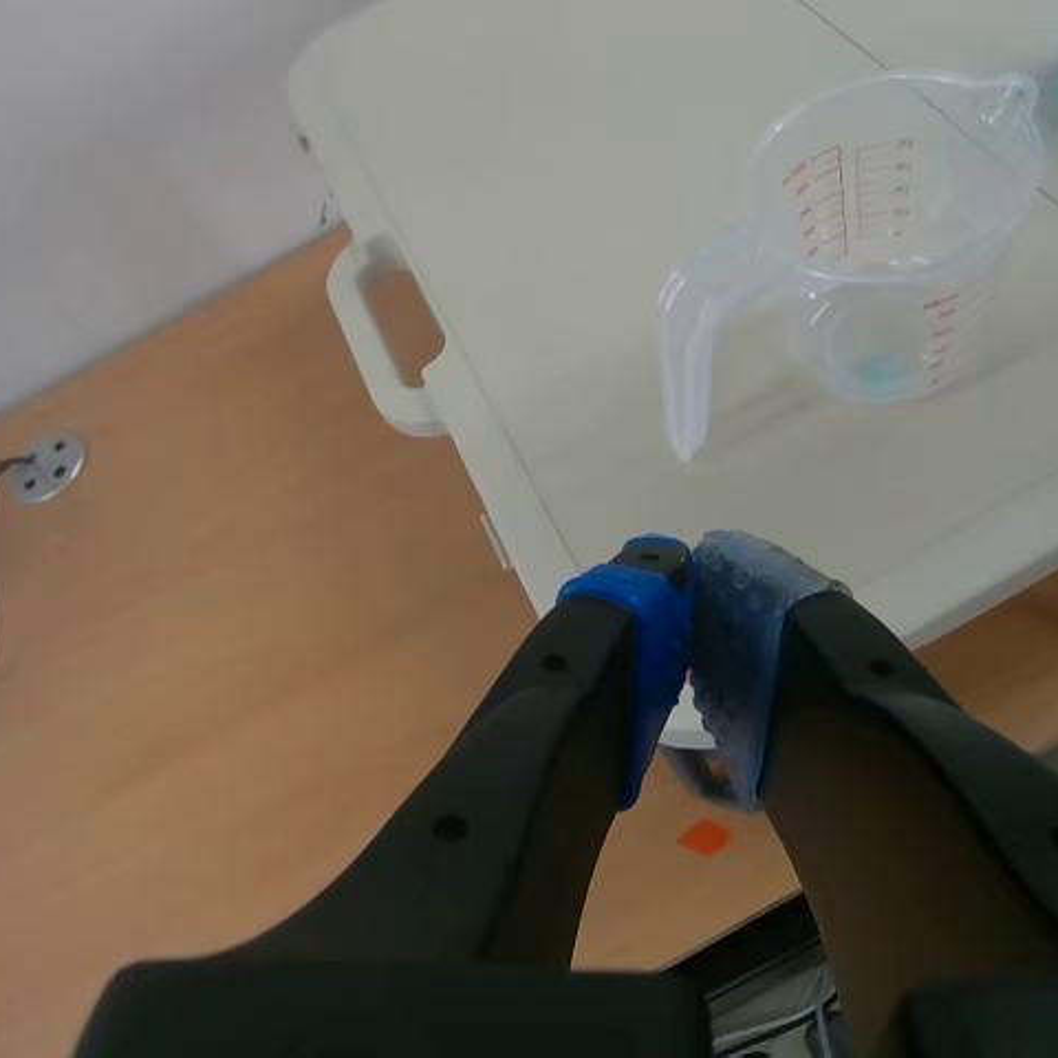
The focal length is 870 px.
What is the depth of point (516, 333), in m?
0.40
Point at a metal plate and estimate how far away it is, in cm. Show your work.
Pixel: (60, 452)
Edge pixels: (17, 498), (78, 437)
Span in the image = sqrt((78 - 17)**2 + (498 - 437)**2) = 86 px
Physical span ~ 7.2 cm
Distance = focal length * physical span / span in the image = 870 * 7.2 / 86 = 72.8 cm
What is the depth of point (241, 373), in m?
0.75
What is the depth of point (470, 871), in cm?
6.4
